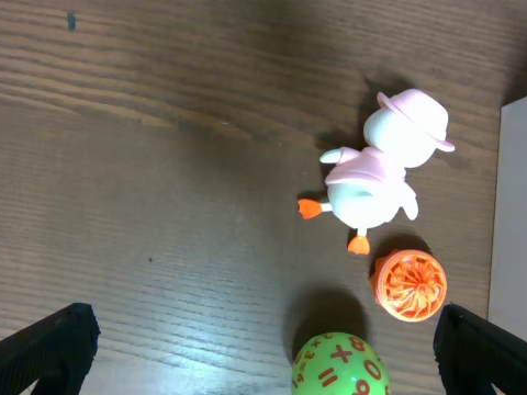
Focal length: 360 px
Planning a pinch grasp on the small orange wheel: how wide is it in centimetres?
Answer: 5.3 centimetres.
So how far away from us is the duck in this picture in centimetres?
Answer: 23.4 centimetres.
